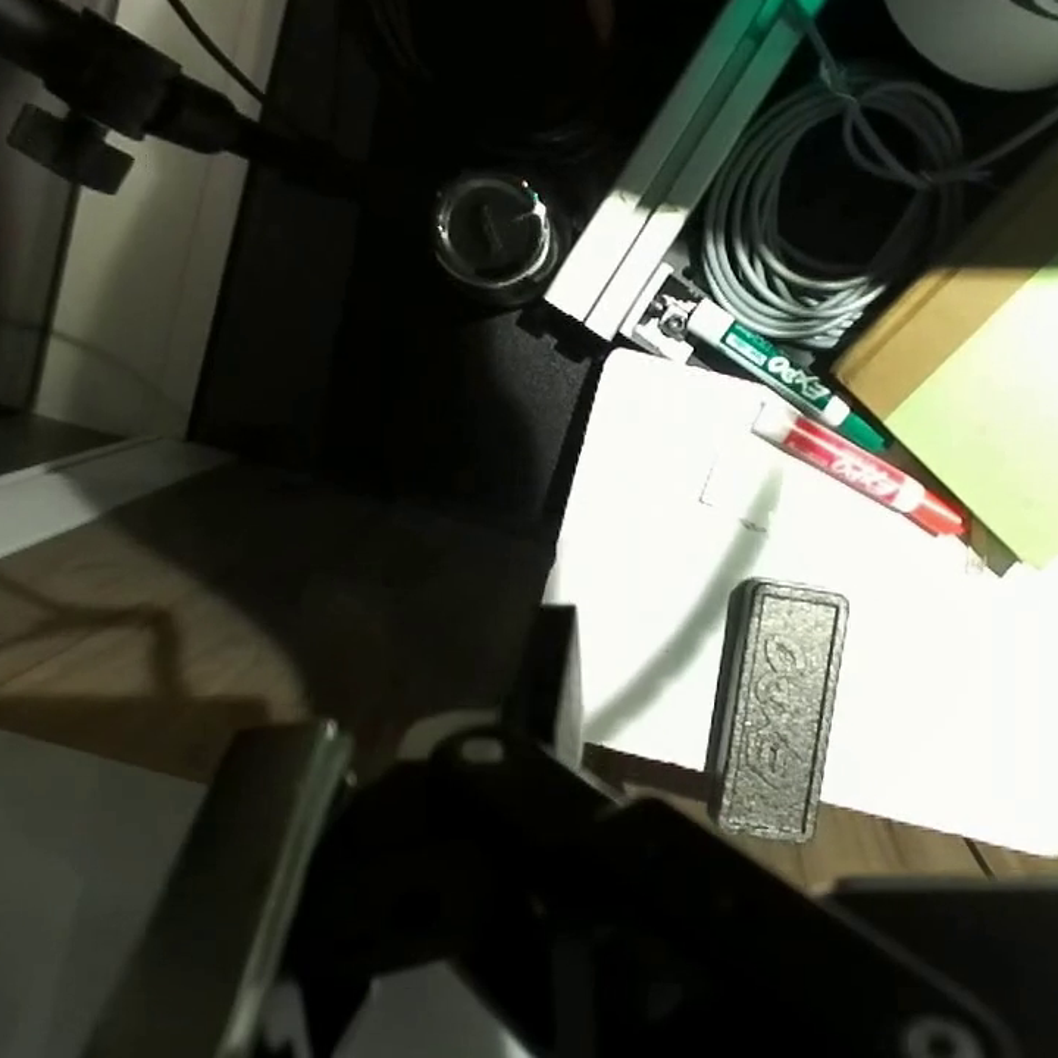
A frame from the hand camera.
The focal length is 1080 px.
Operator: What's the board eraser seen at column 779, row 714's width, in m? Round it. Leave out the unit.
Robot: 0.06
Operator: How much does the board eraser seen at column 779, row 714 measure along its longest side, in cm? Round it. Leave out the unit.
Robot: 13
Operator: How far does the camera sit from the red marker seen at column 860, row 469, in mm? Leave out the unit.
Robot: 560
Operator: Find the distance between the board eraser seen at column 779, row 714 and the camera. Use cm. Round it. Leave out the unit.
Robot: 55
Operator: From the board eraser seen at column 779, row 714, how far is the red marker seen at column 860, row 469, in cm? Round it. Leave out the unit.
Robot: 13
